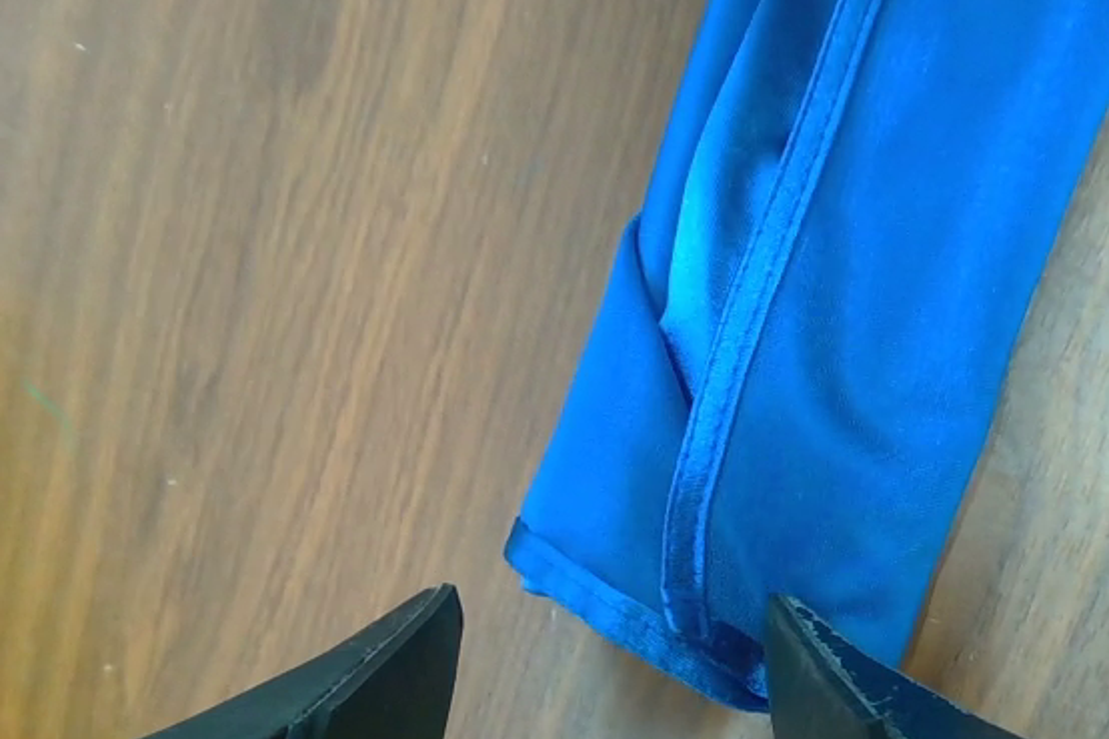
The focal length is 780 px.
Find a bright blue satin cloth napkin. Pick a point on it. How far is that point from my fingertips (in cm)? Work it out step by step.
Where the fingertips would meet: at (610, 612), depth ≈ 14.8 cm
Bright blue satin cloth napkin: at (781, 405), depth ≈ 14.1 cm
Forward = object depth - fingertip depth = 14.1 - 14.8 = -0.7 cm
Right of the fingertips ≈ 3.1 cm
Down from the fingertips ≈ -3.8 cm
Total distance = √(forward² + right² + down²) = √((-0.7)² + 3.1² + (-3.8)²) = 5.0 cm
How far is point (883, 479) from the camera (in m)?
0.144
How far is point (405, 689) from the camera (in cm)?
11.4
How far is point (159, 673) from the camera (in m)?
0.236
